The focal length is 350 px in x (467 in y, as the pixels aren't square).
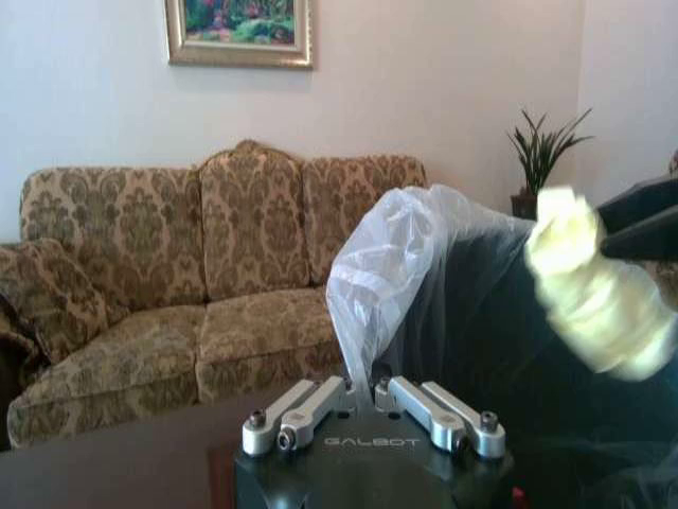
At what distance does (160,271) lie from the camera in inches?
64.63

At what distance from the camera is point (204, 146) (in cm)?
197.5

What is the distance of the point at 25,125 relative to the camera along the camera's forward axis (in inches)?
67.37

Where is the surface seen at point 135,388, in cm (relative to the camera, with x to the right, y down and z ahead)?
(-66.7, 32.3, 110.6)

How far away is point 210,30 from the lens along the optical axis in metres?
1.90

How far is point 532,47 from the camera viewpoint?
8.467 feet

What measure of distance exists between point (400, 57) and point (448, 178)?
27.44 inches

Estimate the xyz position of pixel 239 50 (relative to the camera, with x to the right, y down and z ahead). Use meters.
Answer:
(-0.580, -0.876, 1.961)

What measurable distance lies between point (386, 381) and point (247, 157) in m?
1.77

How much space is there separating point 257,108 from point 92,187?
900 mm

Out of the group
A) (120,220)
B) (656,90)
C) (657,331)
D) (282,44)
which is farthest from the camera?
(656,90)

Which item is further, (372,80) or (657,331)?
(372,80)

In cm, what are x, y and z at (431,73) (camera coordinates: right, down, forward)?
(61.6, -93.1, 234.7)

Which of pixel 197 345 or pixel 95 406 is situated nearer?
pixel 95 406

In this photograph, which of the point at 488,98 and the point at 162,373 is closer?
the point at 162,373

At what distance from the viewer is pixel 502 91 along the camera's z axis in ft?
8.33

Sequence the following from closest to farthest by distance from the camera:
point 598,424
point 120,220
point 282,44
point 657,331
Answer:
1. point 657,331
2. point 598,424
3. point 120,220
4. point 282,44

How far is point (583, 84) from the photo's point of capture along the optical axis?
2747mm

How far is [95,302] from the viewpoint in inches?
54.31

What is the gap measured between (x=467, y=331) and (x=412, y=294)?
0.09 m

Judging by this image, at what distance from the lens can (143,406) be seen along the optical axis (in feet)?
3.63

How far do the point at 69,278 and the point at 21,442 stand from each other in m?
0.48

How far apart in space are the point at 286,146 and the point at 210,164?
19.63 inches
